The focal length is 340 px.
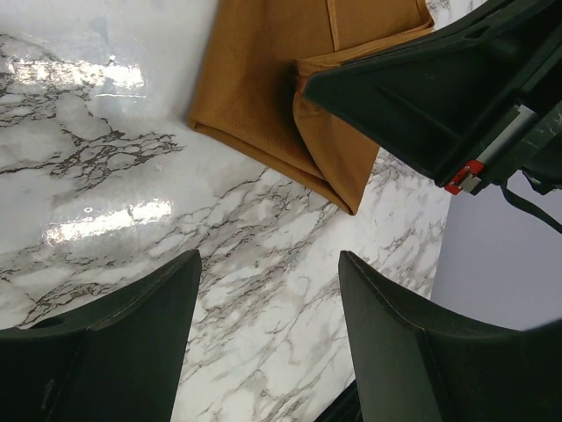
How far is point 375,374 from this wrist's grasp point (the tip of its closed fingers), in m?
0.069

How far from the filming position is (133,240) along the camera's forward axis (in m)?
0.199

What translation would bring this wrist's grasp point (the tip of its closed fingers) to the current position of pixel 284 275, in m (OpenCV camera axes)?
(0.008, 0.037, 0.168)

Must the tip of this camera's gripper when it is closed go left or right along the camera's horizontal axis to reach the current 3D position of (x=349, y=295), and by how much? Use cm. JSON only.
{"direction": "right", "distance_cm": 3.1}

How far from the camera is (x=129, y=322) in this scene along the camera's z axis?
82 millimetres

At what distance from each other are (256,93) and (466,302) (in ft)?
2.169

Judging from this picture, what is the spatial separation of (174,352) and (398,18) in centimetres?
36.2

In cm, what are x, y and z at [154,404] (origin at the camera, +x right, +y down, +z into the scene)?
(-3.7, 5.4, 9.7)

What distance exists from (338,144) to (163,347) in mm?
249

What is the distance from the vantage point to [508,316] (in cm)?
64.3

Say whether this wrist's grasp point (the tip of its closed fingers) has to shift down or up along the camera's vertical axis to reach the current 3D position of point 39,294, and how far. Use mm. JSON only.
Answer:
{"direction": "down", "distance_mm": 21}

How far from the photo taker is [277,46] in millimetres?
226

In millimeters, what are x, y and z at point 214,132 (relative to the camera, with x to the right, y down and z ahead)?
(-43, -52, 214)

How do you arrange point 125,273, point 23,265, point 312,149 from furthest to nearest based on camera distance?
1. point 312,149
2. point 125,273
3. point 23,265

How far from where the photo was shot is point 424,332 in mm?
63

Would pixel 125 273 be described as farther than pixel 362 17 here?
No

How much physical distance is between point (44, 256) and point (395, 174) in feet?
1.243

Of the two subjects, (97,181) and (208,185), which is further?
(208,185)

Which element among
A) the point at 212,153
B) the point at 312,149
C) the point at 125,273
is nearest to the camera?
the point at 125,273

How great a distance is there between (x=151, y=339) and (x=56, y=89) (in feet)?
0.412

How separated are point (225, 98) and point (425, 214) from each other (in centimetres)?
45.3

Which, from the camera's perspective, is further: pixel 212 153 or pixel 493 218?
pixel 493 218

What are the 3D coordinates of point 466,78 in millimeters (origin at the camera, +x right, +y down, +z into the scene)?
(84, -62, 156)

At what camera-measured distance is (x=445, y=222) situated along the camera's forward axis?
65.5 centimetres

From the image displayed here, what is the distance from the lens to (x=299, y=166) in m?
0.268

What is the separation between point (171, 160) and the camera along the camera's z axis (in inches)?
8.00

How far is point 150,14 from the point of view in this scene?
173mm
